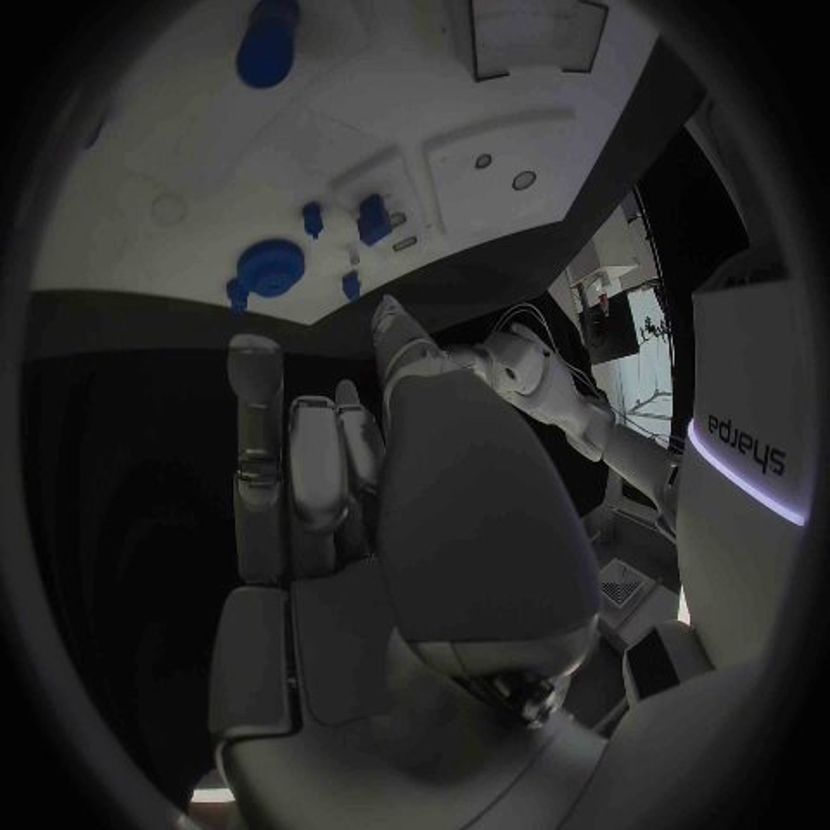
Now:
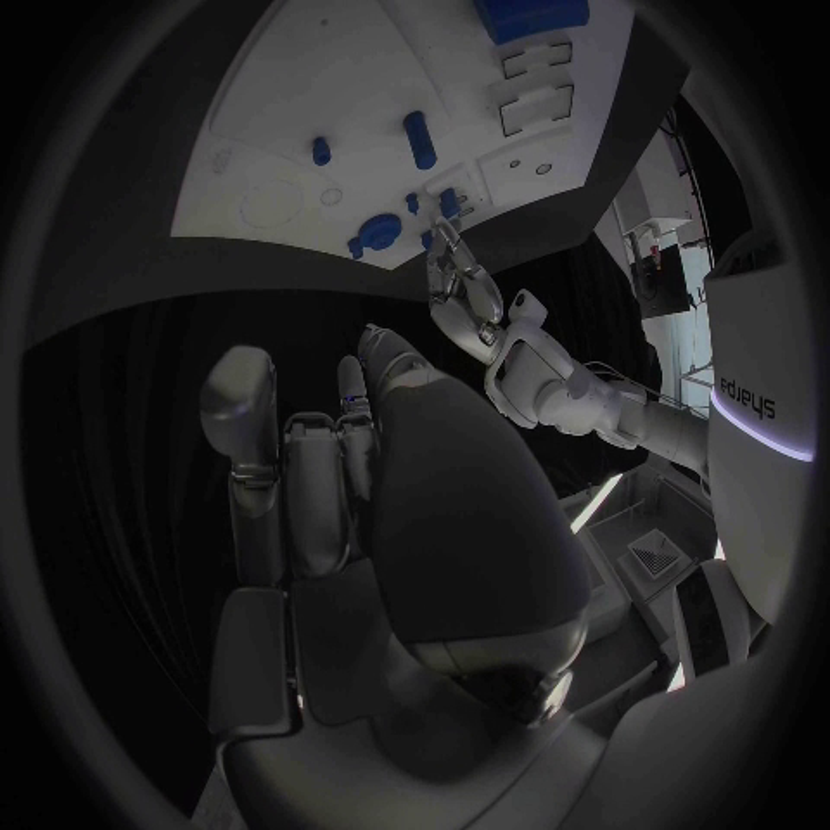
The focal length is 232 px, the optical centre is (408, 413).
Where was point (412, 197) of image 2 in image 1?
[312, 211]
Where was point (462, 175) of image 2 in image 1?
[397, 171]
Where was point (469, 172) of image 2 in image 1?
[409, 166]
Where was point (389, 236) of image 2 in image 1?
[284, 276]
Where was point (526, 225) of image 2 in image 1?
[483, 272]
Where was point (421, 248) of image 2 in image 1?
[343, 298]
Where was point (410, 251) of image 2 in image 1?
[328, 302]
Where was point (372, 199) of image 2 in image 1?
[244, 212]
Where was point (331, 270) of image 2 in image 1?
[220, 326]
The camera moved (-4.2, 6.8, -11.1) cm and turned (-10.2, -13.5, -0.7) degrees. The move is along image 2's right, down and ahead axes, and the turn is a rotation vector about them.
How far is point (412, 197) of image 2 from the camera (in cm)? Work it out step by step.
Match in image 1: (312, 211)
Lens distortion: too large to triangulate
Estimated depth ≈ 23.4 cm
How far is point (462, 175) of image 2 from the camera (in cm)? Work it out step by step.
Match in image 1: (397, 171)
Lens distortion: too large to triangulate
Estimated depth ≈ 20.6 cm
